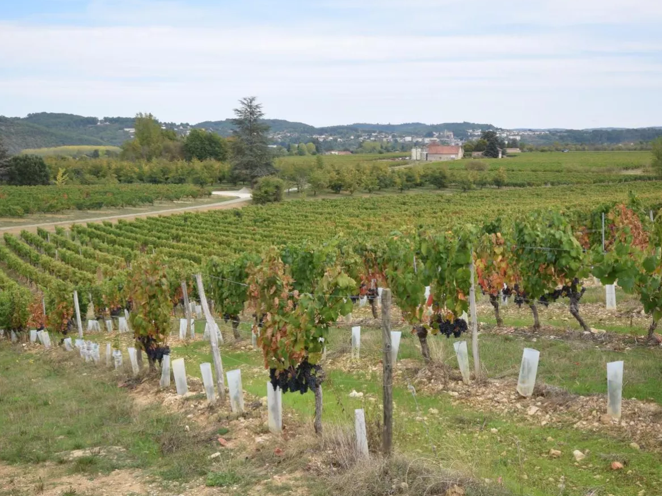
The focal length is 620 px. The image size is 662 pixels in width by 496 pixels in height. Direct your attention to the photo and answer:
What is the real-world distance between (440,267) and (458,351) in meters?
1.82

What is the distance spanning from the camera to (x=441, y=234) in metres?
10.4

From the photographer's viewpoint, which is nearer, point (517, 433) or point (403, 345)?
point (517, 433)

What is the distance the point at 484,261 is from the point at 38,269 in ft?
98.7

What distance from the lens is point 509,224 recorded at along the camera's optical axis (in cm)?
1563

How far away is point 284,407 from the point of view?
8648 millimetres

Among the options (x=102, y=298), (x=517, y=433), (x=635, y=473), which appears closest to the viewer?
(x=635, y=473)

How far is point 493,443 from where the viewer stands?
259 inches

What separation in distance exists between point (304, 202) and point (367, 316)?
45.7 metres

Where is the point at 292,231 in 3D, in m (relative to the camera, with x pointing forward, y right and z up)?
(40.07, -2.46, 1.06)

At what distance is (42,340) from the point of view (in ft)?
66.1

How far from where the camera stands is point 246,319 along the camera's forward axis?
58.0 feet

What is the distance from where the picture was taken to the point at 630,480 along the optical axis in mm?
5501

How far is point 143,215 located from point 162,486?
5644cm

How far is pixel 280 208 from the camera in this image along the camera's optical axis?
181 feet

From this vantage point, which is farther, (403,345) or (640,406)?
(403,345)

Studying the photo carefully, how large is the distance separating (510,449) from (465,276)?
11.4 feet

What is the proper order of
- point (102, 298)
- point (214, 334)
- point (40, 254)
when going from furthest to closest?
point (40, 254) → point (102, 298) → point (214, 334)

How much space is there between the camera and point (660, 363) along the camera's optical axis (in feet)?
27.3

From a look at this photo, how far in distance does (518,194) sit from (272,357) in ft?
193

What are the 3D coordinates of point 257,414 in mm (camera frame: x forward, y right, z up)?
(8251, -977, -2228)

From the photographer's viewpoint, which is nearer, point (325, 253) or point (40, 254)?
point (325, 253)

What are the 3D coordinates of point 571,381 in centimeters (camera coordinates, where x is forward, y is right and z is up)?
(818, 319, -178)
